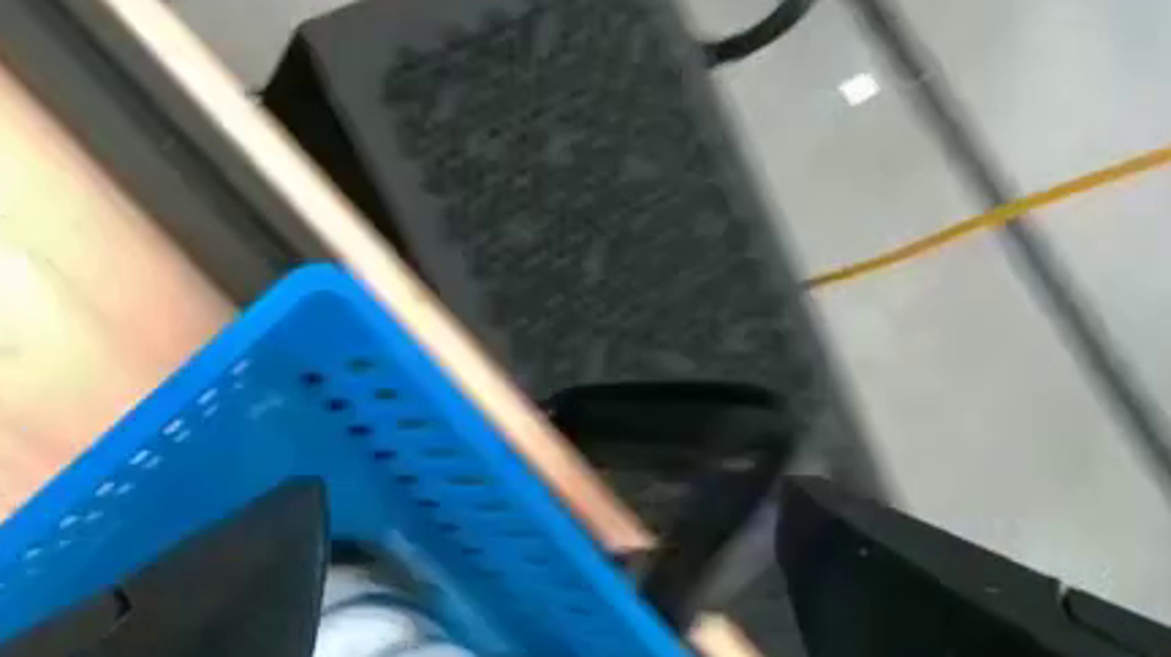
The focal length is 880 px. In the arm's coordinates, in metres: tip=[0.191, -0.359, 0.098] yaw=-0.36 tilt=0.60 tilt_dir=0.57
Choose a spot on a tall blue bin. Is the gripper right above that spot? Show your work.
Tall blue bin: pixel (313, 395)
Going straight down, the gripper lands at: (365, 487)
Gap right in the image ≈ -0.013 m
Gap up in the image ≈ 0.018 m
Image right, in the arm's axes = (cos(yaw), sin(yaw)) = (cos(-0.36), sin(-0.36)) = (0.936, -0.352)
Image up, in the arm's axes = (-sin(yaw), cos(yaw)) = (0.352, 0.936)
Move = gap right × image right + gap up × image up = -0.013 × (0.936, -0.352) + 0.018 × (0.352, 0.936) = (-0.006, 0.021) m
Goal = tip + move = (0.191, -0.359) + (-0.006, 0.021) = (0.185, -0.338) m
Distance to move = √((-0.006)² + 0.021²) = 0.022 m
Lined up (within 0.02 m)? 0.022 ≥ 0.02, so no
